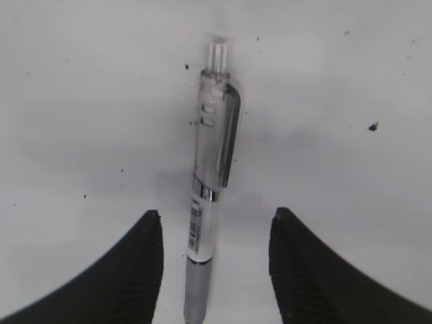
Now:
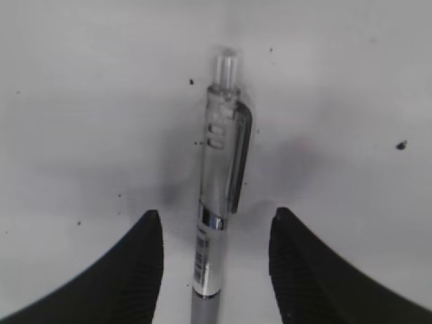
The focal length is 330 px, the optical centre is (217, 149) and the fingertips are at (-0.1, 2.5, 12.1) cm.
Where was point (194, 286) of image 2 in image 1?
[189, 254]
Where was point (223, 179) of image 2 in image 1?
[214, 155]
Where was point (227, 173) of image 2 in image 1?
[217, 149]
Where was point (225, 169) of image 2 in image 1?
[216, 145]
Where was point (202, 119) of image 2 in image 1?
[196, 100]
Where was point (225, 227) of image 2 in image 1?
[217, 199]
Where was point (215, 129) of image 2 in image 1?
[207, 108]
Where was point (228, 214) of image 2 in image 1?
[219, 188]
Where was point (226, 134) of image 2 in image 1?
[217, 114]
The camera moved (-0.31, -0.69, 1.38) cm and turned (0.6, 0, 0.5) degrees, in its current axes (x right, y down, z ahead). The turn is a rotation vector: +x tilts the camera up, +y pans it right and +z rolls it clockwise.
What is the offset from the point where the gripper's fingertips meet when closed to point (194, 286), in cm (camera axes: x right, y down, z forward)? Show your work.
In image 1: (189, 254)
Lens distortion: small
Corrected for the turn = (189, 254) rotated by (-0.6, 0, -0.5) degrees = (190, 258)
Disparity in y = 258 - 286 = -28 px
Pixels from centre = 258 - 149 = 109 px
Depth = (focal length * move down - pixels from centre * move ahead) / disparity = (330 * (-0.69) - 109 * 1.38) / (-28) = (-227.7 - 150.42) / (-28) = -378.12 / (-28) = 13.5 cm
Right of the camera = (x - centre x) * depth / focal length = (194 - 217) * 13.5 / 330 = -0.9 cm
Down from the camera = (y - centre y) * depth / focal length = (286 - 149) * 13.5 / 330 = 5.6 cm
From the fingertips = (right, down, depth) - fingertips = (-0.9, 5.6, 13.5) - (-0.1, 2.5, 12.1) = (-0.8, 3.1, 1.4) cm
Would closing now pinch that exact spot? no
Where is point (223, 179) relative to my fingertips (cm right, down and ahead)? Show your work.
In image 1: (214, 155)
Lens distortion: small
Corrected for the turn = (214, 155) rotated by (-0.6, 0, -0.5) degrees = (214, 158)
Disparity in y = 158 - 179 = -21 px
Pixels from centre = 158 - 149 = 9 px
Depth = (focal length * move down - pixels from centre * move ahead) / disparity = (330 * (-0.69) - 9 * 1.38) / (-21) = (-227.7 - 12.42) / (-21) = -240.12 / (-21) = 11.4 cm
Right of the camera = (x - centre x) * depth / focal length = (223 - 217) * 11.4 / 330 = 0.2 cm
Down from the camera = (y - centre y) * depth / focal length = (179 - 149) * 11.4 / 330 = 1.0 cm
From the fingertips = (right, down, depth) - fingertips = (0.2, 1.0, 11.4) - (-0.1, 2.5, 12.1) = (0.3, -1.5, -0.7) cm
Would closing now pinch that exact spot? maybe
